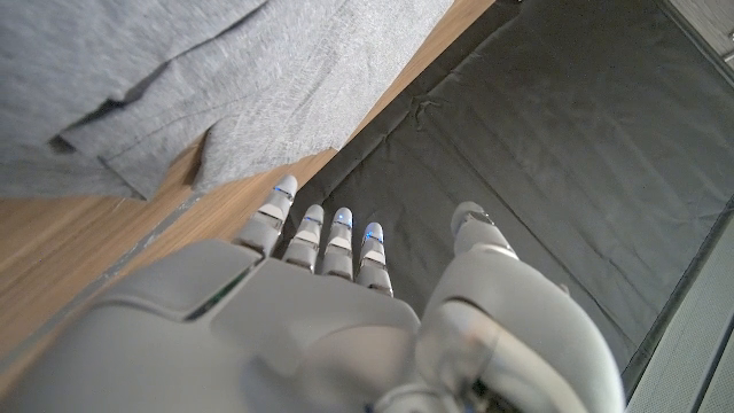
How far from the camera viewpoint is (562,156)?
0.626 meters

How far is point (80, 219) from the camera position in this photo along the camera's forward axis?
0.164 meters

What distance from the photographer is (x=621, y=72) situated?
0.700 metres

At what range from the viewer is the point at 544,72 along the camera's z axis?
667 millimetres

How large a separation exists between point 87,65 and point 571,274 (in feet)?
2.538

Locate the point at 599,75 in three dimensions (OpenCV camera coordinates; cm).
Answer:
(64.3, -34.5, 68.9)

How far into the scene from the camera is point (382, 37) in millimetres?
301

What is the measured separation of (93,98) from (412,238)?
49.5cm

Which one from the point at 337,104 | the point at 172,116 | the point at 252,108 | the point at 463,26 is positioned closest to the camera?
the point at 172,116

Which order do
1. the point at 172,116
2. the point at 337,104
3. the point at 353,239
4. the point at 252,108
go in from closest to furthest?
1. the point at 172,116
2. the point at 252,108
3. the point at 337,104
4. the point at 353,239

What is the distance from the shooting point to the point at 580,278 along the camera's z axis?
57.9cm

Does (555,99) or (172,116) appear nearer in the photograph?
(172,116)

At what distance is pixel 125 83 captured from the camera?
0.110m

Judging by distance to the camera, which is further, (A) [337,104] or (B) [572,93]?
(B) [572,93]

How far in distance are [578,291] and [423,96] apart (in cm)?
54.1

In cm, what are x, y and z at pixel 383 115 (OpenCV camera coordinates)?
(4.9, -20.6, 58.0)

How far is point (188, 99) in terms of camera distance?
140 mm

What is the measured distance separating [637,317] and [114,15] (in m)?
0.921

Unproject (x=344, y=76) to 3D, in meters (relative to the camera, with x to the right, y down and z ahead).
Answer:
(-0.021, -0.147, 0.296)

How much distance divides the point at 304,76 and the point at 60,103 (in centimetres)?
16.3

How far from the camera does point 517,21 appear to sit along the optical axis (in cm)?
68.7

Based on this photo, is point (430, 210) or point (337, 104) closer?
point (337, 104)

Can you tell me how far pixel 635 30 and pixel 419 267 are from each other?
92.3 cm
